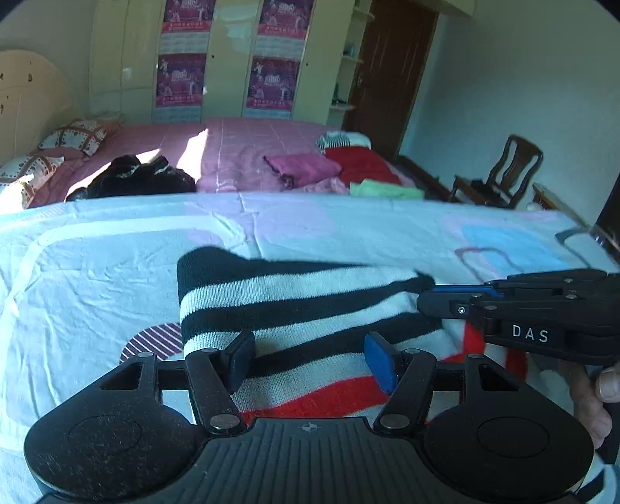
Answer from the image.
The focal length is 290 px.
What's the z-distance of the spot at pixel <284, 108> from the camera? A rough figure will do. Answer: The z-distance from the camera to the spot at pixel <284, 108> is 2.21m.
Depth to the spot at pixel <371, 83>, please. A rough figure will do. Answer: Looking through the camera, the spot at pixel <371, 83> is about 2.62m away.
Can you tell how far the spot at pixel <133, 260> is from the camera? A rough figure will do. Answer: The distance between the lens and the spot at pixel <133, 260> is 0.26m.
How far does the camera sit from the spot at pixel <431, 140>? A rough figure will do. Answer: Seen from the camera, the spot at pixel <431, 140> lies at a depth of 2.86m.
Please tell me the depth of the spot at pixel <316, 245> as seen from the camera. A rough figure will do. Answer: The camera's distance to the spot at pixel <316, 245> comes out to 0.33m.
